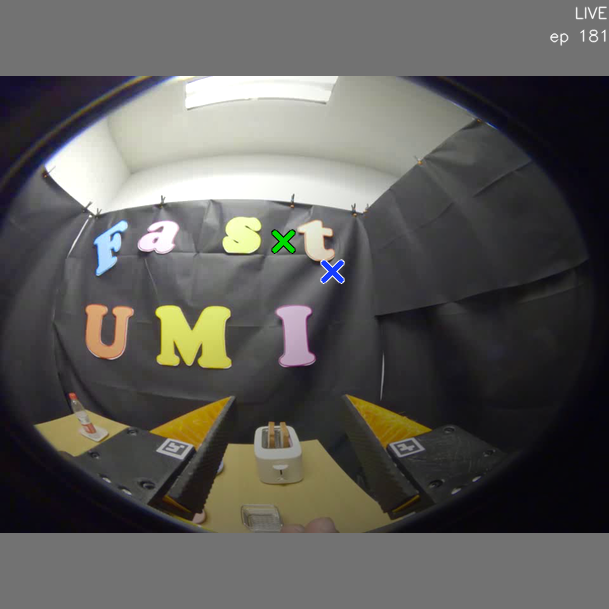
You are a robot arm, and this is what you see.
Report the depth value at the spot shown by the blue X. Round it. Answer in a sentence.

Seen from the camera, the spot shown by the blue X lies at a depth of 98 centimeters.

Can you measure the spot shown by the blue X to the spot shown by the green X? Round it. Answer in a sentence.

In the real scene, the spot shown by the blue X and the spot shown by the green X are separated by 31 centimeters, point to point.

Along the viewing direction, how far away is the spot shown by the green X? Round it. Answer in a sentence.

The distance between the lens and the spot shown by the green X is 101 centimeters.

